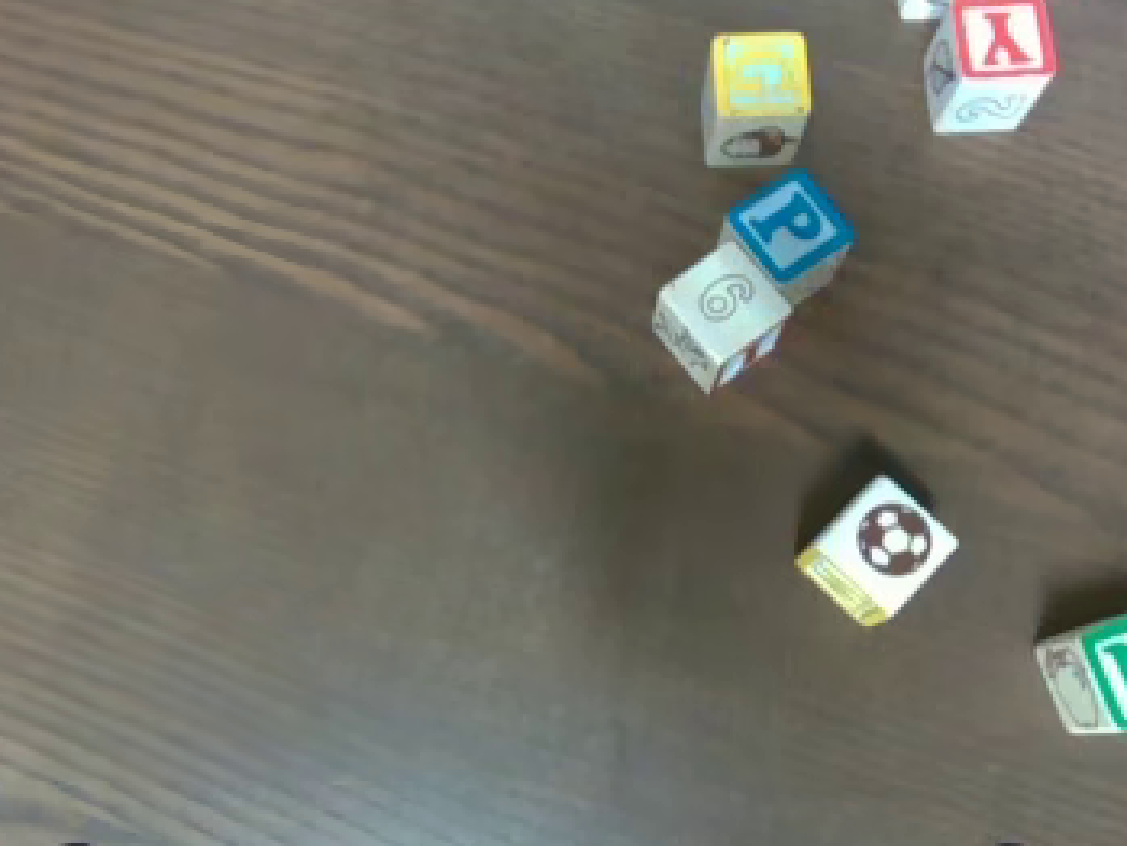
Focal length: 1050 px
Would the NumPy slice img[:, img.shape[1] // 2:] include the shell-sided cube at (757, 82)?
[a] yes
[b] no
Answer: a
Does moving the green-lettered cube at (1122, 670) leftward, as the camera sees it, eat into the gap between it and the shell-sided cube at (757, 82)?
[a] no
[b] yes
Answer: b
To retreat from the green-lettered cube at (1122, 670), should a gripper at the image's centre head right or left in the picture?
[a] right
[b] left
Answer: b
